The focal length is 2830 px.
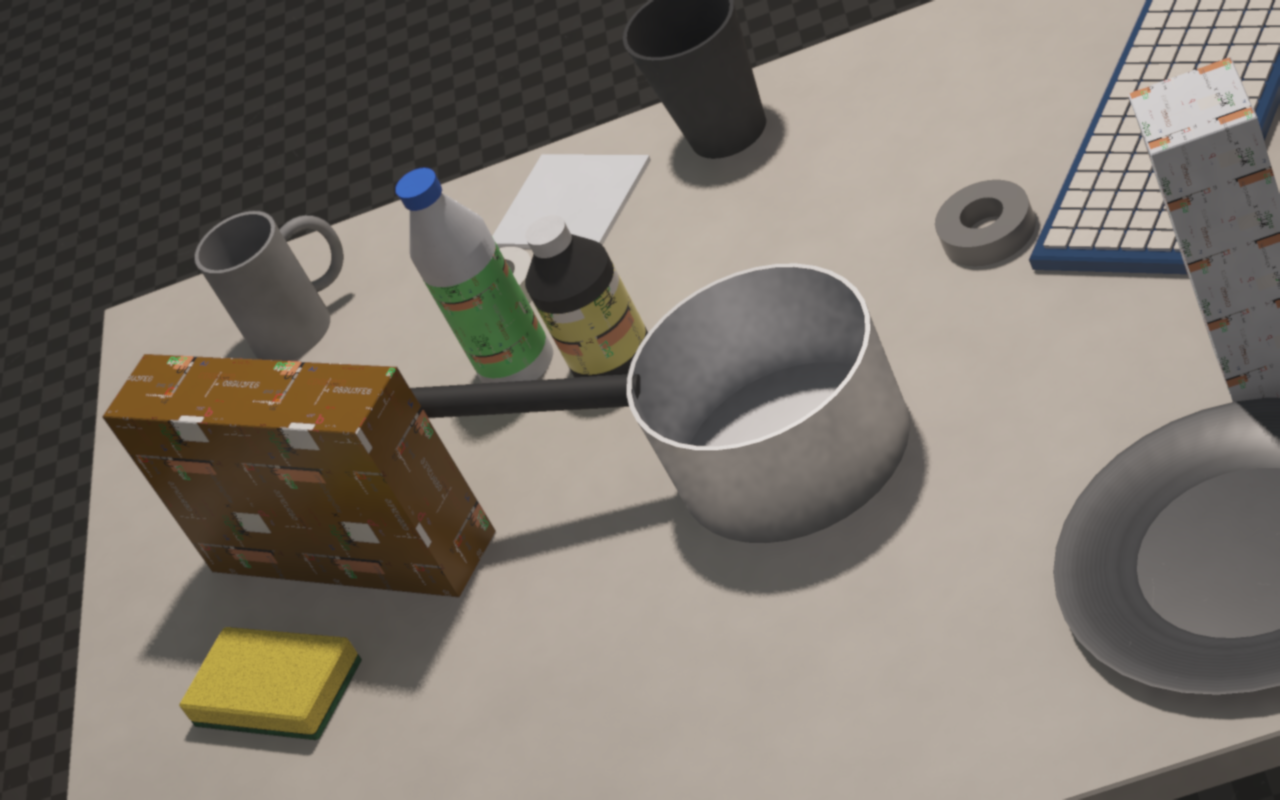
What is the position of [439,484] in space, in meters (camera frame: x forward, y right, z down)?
(1.918, -0.136, 0.057)

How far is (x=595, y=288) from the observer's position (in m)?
1.989

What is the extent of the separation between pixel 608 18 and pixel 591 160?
53.84 inches

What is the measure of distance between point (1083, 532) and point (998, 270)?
27.9 cm

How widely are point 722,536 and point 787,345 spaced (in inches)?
6.15

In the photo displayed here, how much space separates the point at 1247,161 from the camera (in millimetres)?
1664

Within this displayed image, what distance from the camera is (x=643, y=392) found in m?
1.905

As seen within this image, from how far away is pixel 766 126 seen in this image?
2191 mm

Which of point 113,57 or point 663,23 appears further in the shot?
point 113,57

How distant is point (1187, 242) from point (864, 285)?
1.178 feet

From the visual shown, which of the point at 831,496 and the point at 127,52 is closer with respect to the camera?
the point at 831,496

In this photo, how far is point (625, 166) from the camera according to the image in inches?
87.13

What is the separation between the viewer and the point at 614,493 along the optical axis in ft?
6.435

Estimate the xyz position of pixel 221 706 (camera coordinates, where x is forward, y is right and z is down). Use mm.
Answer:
(1920, -284, 208)

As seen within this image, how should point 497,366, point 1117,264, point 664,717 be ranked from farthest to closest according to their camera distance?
point 497,366 > point 1117,264 > point 664,717

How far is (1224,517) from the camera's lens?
173.6 centimetres

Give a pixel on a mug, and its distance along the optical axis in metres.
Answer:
(269,282), 2.160 metres

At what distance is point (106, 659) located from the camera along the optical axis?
203.8cm
